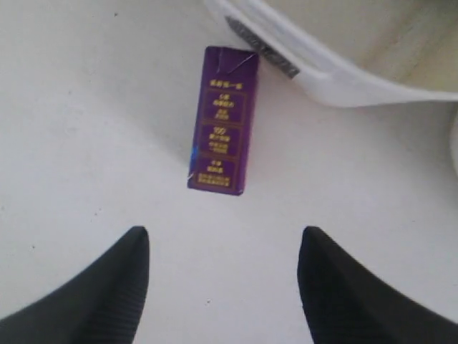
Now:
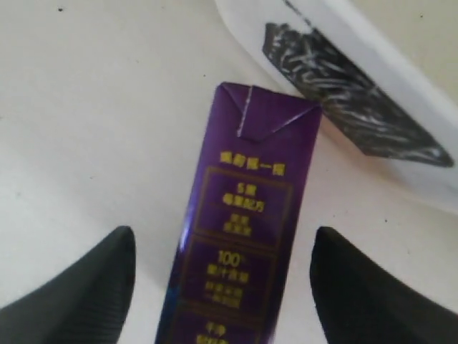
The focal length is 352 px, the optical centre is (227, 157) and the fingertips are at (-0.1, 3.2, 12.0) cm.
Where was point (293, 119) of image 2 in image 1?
[244, 61]
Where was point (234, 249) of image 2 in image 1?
[221, 126]
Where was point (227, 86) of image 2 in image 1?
[210, 47]
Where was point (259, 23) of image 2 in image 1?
[222, 15]
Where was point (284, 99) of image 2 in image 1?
[238, 52]
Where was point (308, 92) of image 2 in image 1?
[255, 48]
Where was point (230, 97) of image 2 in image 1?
[212, 53]
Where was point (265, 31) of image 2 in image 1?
[225, 20]
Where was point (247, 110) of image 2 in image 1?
[221, 59]
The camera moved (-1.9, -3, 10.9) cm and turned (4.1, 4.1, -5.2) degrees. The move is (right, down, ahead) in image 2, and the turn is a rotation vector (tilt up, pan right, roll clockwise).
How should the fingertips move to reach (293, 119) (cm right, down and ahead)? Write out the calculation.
Same point in image 1: (244, 61)
Lens distortion: small
Corrected for the turn = (244, 61) rotated by (-4.1, -4.1, 5.2) degrees = (226, 88)
Shift in x = 226 − 293 = -67 px
Pixels from centre = 226 − 227 = -1 px
Depth = (focal length × move right − pixels from centre × move ahead) ÷ shift = (352 × (-1.9) − (-1) × 10.9) ÷ (-67) = (-668.8 − (-10.9)) ÷ (-67) = -657.9 ÷ (-67) = 9.8 cm
Right of the camera = (x − centre x) × depth ÷ focal length = (293 − 227) × 9.8 ÷ 352 = 1.8 cm
Down from the camera = (y − centre y) × depth ÷ focal length = (119 − 157) × 9.8 ÷ 352 = -1.1 cm
From the fingertips = (right, down, depth) − fingertips = (1.8, -1.1, 9.8) − (-0.1, 3.2, 12.0) = (1.9, -4.3, -2.2) cm
Between the fingers? no
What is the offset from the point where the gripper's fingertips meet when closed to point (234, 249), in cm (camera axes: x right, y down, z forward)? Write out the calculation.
Same point in image 1: (221, 126)
Lens distortion: small
Corrected for the turn = (221, 126) rotated by (-4.1, -4.1, 5.2) degrees = (198, 150)
Shift in y = 150 − 249 = -99 px
Pixels from centre = 150 − 157 = -7 px
Depth = (focal length × move down − pixels from centre × move ahead) ÷ shift = (352 × (-3) − (-7) × 10.9) ÷ (-99) = (-1056 − (-76.3)) ÷ (-99) = -979.7 ÷ (-99) = 9.9 cm
Right of the camera = (x − centre x) × depth ÷ focal length = (234 − 227) × 9.9 ÷ 352 = 0.2 cm
Down from the camera = (y − centre y) × depth ÷ focal length = (249 − 157) × 9.9 ÷ 352 = 2.6 cm
From the fingertips = (right, down, depth) − fingertips = (0.2, 2.6, 9.9) − (-0.1, 3.2, 12.0) = (0.3, -0.6, -2.1) cm
Between the fingers? maybe
